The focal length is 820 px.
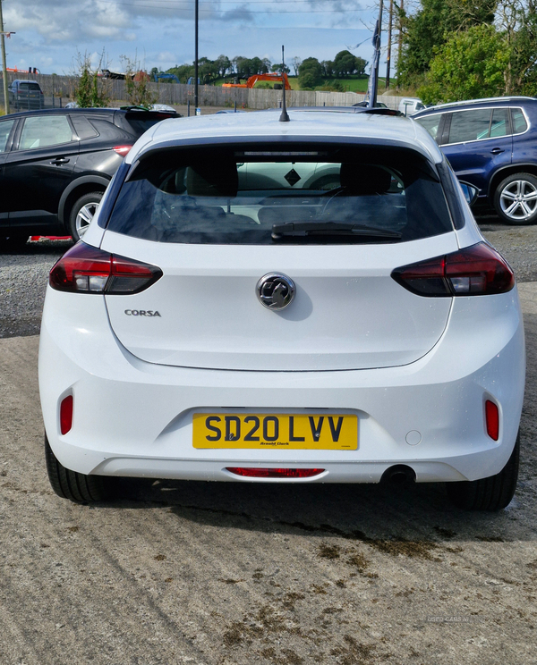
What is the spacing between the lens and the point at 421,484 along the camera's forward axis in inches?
150

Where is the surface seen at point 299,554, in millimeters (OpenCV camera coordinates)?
(115, 831, 3080)

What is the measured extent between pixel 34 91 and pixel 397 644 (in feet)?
179

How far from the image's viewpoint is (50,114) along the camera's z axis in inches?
421

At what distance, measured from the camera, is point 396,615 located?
105 inches

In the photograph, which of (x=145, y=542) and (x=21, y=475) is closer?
(x=145, y=542)

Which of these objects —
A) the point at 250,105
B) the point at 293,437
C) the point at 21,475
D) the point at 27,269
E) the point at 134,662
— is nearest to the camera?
the point at 134,662

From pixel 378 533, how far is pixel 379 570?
0.32m

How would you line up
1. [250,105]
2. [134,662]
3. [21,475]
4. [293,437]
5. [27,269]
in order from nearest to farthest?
[134,662], [293,437], [21,475], [27,269], [250,105]

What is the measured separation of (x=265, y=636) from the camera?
2537 mm

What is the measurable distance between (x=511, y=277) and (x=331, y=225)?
2.34 ft

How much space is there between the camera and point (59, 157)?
1035cm

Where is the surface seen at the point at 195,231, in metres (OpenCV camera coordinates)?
(-0.26, -0.36, 2.91)

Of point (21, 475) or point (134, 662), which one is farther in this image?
point (21, 475)

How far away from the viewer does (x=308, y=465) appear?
286 cm

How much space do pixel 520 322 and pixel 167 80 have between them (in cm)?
8006

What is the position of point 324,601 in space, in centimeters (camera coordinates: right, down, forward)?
(19, 90, 274)

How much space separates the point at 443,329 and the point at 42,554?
1.69 metres

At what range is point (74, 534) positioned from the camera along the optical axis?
323 centimetres

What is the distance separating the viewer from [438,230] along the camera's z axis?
2.94m

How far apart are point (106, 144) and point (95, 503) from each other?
7584 millimetres

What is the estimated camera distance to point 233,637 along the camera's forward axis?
2533 mm

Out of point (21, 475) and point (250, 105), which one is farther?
point (250, 105)
